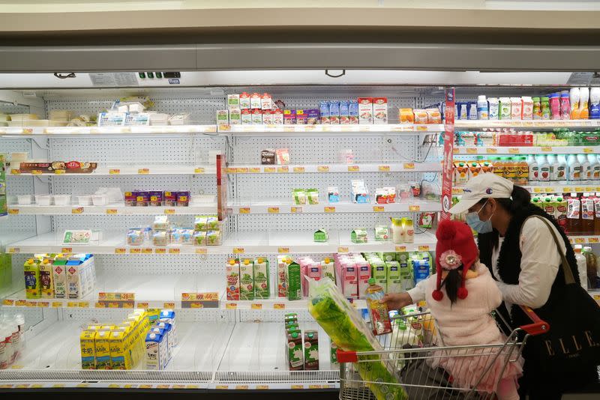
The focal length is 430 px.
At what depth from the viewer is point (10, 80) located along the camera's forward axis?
3.16 m

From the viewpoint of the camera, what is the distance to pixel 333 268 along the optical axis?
11.8ft

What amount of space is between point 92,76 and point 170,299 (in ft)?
5.83

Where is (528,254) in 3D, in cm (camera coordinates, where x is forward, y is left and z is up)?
(221, -118, -28)

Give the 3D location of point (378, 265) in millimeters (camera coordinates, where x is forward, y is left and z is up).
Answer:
(3621, -663, -555)

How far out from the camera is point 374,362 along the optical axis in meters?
2.03

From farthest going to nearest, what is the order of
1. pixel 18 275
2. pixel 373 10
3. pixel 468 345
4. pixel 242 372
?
pixel 18 275
pixel 242 372
pixel 373 10
pixel 468 345

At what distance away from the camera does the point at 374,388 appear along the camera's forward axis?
2.04m

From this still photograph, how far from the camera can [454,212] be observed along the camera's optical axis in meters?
2.39

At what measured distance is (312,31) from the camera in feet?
9.34

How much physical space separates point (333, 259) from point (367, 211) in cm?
56

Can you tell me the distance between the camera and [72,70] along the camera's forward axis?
288cm

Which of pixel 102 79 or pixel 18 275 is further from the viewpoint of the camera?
pixel 18 275

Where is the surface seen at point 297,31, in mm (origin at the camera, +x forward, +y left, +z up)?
(2846, 17, 1119)

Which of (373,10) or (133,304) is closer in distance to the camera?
(373,10)

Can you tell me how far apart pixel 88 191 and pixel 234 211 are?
5.70 feet

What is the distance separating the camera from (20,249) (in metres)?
3.59

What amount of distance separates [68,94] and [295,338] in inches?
120

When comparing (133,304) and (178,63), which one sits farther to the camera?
(133,304)

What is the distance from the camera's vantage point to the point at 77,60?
2867 millimetres

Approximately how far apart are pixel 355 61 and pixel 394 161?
1.51 m

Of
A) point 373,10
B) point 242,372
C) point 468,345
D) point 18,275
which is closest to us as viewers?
point 468,345

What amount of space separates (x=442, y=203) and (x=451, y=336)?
1476mm
